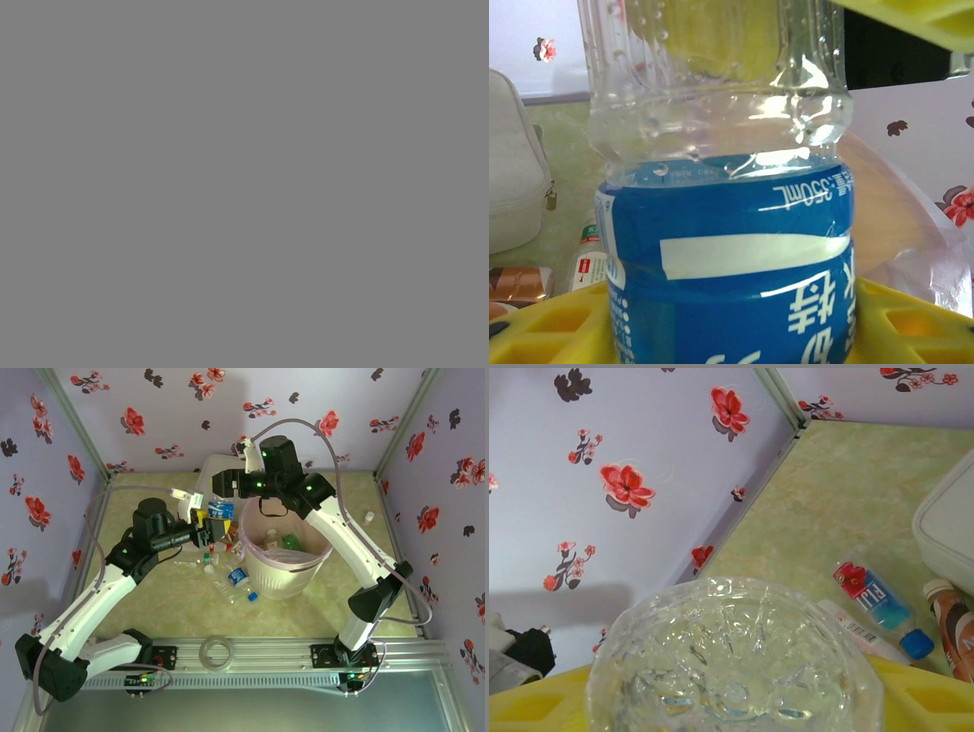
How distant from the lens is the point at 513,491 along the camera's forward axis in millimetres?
521

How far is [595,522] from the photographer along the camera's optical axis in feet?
2.016

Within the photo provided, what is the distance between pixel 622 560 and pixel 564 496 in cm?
17.1

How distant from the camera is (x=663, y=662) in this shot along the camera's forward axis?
0.096 meters

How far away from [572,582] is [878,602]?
54.5 centimetres

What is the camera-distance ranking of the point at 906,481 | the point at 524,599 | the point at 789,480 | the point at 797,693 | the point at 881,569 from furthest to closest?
1. the point at 789,480
2. the point at 524,599
3. the point at 906,481
4. the point at 881,569
5. the point at 797,693

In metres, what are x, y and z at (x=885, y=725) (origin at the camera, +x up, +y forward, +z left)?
(-0.038, 0.071, -0.034)

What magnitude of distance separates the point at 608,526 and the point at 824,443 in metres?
0.473

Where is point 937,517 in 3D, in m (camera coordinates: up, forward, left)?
(0.038, 0.375, -0.239)

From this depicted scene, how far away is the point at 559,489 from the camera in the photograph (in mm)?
560

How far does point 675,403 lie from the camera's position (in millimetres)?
622

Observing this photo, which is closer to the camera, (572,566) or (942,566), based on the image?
(942,566)

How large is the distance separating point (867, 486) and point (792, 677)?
0.534 metres

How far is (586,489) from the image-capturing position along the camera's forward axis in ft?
1.923

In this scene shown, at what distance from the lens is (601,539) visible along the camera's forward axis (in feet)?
2.080

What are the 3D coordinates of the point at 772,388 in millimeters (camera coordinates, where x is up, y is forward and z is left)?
(361, 714, -93)

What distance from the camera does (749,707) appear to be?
0.092 m

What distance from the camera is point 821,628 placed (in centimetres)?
10.1

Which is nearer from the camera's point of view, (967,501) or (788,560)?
(967,501)

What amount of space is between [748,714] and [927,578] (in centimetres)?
43.2

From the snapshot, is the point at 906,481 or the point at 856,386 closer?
the point at 906,481

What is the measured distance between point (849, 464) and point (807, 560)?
207 millimetres

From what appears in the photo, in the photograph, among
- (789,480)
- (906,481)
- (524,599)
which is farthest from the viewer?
(789,480)
